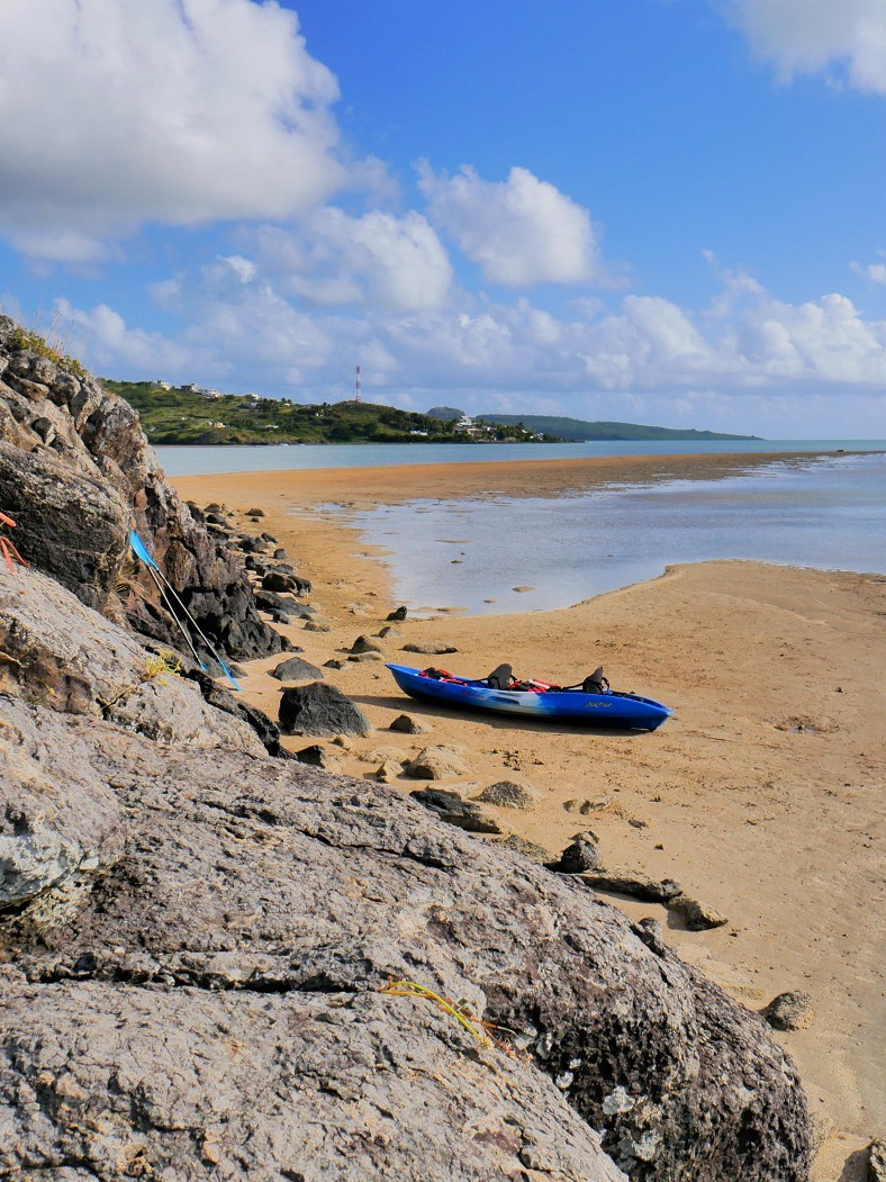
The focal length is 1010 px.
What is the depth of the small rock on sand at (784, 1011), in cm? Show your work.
Opposite edges: (761, 1013), (814, 1013)
Real span ≈ 35.8 cm
Span in the image = 814 - 761 = 53 px
Distance = focal length × real span / span in the image = 1010 × 35.8 / 53 = 682.2 cm
